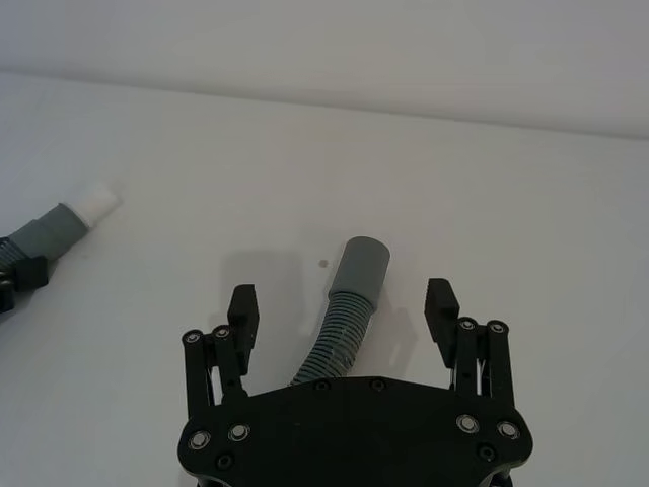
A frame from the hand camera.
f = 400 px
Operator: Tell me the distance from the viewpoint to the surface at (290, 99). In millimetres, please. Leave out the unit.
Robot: 355
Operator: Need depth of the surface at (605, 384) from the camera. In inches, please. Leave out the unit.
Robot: 8.2
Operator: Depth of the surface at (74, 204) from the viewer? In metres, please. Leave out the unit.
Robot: 0.259
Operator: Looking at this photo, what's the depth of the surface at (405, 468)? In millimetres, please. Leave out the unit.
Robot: 92
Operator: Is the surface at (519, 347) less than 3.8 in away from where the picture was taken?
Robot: No.
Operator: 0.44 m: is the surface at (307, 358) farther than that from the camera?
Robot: No.
